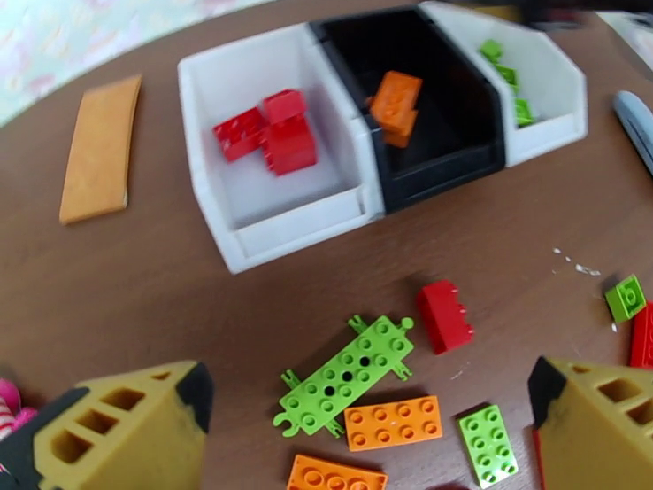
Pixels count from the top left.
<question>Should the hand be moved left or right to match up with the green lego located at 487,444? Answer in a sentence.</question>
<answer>Compared with the jaws, the green lego located at 487,444 is off to the right.</answer>
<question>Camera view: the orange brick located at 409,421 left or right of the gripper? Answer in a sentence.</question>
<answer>Horizontally, the orange brick located at 409,421 is offset from the gripper to the right.</answer>
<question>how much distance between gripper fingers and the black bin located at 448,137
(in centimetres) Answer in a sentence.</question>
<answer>The gap from the gripper tips to the black bin located at 448,137 is around 29.5 cm.</answer>
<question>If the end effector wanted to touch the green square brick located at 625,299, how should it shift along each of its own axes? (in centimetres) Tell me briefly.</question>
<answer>It's 23.6 cm right, 10.9 cm down and 13.5 cm forward.</answer>
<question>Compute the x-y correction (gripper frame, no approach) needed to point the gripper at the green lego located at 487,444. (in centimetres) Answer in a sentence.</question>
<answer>It's 8.9 cm right and 16.7 cm down in the gripper's frame.</answer>
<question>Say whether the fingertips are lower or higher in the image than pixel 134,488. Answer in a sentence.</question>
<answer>The fingertips are higher in the image.</answer>
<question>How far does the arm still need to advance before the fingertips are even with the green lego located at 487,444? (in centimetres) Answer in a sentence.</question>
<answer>Along where the gripper points, the separation between its tips and the green lego located at 487,444 is 5.4 cm.</answer>
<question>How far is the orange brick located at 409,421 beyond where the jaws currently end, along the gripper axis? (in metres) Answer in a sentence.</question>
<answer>The fingertips would draw level with the orange brick located at 409,421 after a forward move of 0.069 m.</answer>
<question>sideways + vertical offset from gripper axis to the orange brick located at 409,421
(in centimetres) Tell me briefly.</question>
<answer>Shift 2.9 cm right and 14.1 cm down.</answer>
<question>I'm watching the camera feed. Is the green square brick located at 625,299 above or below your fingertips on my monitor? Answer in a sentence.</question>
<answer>In the photo, the green square brick located at 625,299 is above the fingertips.</answer>
